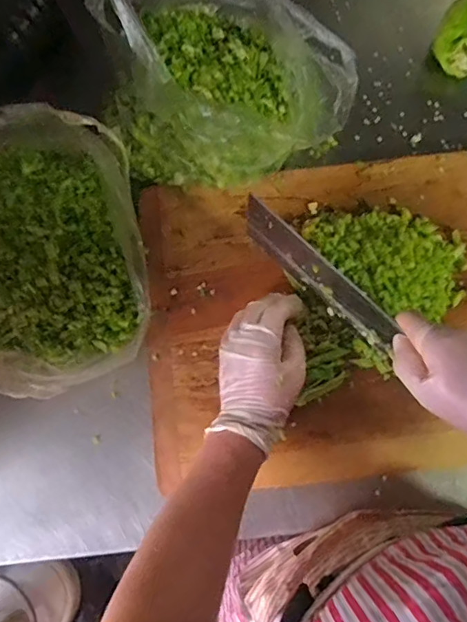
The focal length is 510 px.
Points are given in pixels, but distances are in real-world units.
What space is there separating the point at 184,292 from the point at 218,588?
0.966 feet

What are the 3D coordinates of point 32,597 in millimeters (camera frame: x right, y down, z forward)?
(-305, 435, 781)

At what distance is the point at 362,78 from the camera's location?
648 millimetres

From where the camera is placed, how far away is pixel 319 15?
663 millimetres

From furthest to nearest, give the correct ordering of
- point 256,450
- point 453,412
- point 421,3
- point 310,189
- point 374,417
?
1. point 421,3
2. point 310,189
3. point 374,417
4. point 256,450
5. point 453,412

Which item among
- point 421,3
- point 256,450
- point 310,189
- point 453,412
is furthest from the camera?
point 421,3

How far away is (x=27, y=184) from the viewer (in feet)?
1.79

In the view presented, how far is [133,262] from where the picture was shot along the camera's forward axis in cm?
53.0

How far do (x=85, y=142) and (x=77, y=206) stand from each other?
0.07m

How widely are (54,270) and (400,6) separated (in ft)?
1.86

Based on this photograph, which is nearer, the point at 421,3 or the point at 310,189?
the point at 310,189

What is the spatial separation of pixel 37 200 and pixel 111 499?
330 millimetres

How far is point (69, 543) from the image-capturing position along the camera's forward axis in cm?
54.9

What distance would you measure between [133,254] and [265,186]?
6.79 inches

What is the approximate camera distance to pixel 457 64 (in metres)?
0.61

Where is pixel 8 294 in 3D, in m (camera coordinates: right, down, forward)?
(-0.232, -0.017, 0.529)

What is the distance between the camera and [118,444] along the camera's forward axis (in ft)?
1.83

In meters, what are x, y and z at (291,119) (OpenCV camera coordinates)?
(0.065, -0.215, 0.563)

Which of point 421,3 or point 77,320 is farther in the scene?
point 421,3

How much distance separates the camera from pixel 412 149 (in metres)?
0.62

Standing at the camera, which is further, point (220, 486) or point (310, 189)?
point (310, 189)

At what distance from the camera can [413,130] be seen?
628 millimetres

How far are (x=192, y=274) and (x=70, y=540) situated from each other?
314mm
